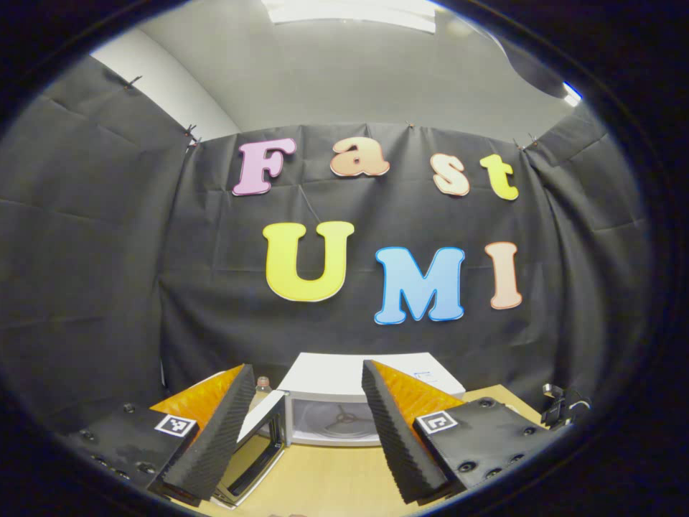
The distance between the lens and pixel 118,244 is 57 centimeters.
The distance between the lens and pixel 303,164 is 96 centimeters.
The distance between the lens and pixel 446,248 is 87 centimeters.
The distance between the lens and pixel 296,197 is 92 centimeters.
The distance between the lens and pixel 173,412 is 6 centimeters.
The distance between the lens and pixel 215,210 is 90 centimeters.
